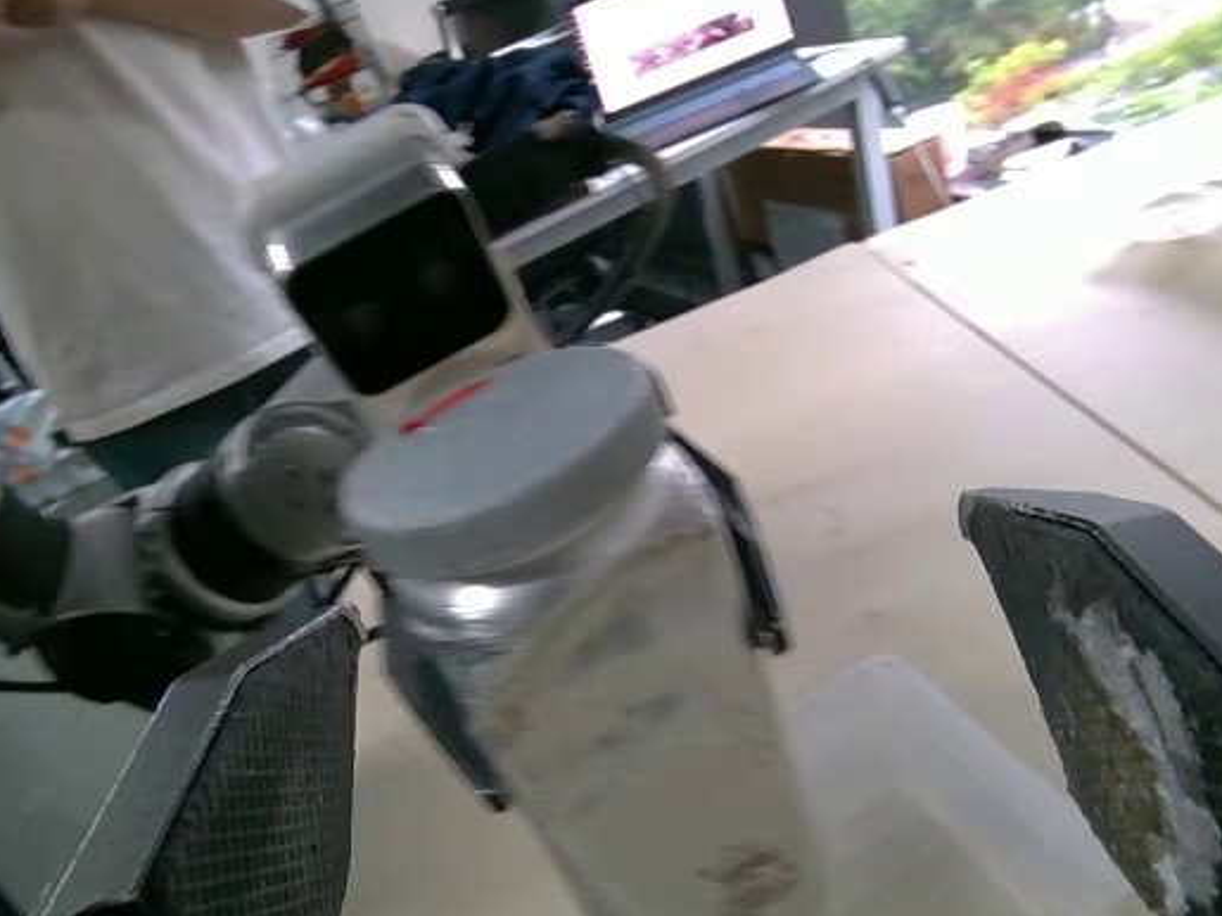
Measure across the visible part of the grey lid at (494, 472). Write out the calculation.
True size ≈ 4.6 cm
Endpoints: (368, 550), (651, 376)
Size in the image = √((651 - 368)² + (550 - 376)²) = 332 px
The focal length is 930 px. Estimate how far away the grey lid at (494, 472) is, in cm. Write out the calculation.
Depth = focal length × true size / size in the image = 930 × 4.6 / 332 = 12.9 cm
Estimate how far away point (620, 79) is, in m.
1.514
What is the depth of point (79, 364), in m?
1.027
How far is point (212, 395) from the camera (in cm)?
105.0
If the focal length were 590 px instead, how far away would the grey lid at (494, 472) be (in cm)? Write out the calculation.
Depth = focal length × true size / size in the image = 590 × 4.6 / 332 = 8.2 cm
